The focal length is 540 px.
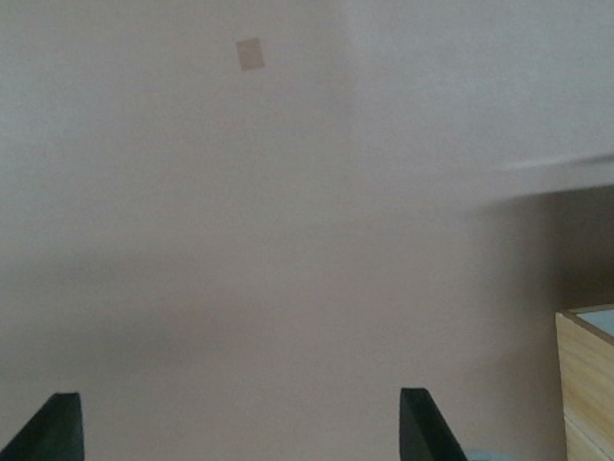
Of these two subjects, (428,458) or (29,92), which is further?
(29,92)

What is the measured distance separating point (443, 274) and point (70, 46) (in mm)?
452

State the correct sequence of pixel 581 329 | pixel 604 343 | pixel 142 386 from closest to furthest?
pixel 604 343 → pixel 581 329 → pixel 142 386

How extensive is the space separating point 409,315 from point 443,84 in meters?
0.244

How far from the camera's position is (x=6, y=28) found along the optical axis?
51.8 cm

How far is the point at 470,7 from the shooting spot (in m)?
0.536

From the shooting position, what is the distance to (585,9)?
21.30 inches

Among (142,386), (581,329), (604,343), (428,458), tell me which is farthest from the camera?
(142,386)

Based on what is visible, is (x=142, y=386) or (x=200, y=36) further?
(x=142, y=386)

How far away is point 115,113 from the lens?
537 mm

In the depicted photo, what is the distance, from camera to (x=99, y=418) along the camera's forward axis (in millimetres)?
586

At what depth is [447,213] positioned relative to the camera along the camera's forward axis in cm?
56.7

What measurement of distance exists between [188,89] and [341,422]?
15.37 inches

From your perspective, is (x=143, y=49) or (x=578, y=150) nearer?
(x=143, y=49)

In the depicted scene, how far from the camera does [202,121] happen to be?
542 millimetres

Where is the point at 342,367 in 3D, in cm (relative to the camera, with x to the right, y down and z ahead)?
(3.7, 14.6, 58.8)

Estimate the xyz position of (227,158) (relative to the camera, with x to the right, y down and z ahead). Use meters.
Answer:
(-0.083, -0.074, 0.549)

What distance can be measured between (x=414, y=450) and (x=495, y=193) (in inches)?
18.53

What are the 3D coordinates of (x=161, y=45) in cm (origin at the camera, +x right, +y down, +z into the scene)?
(-14.7, -18.8, 52.8)

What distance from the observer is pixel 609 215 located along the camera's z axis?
575 mm

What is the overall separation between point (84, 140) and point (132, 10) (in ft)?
0.466

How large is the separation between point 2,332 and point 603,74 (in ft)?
2.249

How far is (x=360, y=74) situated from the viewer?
0.542m
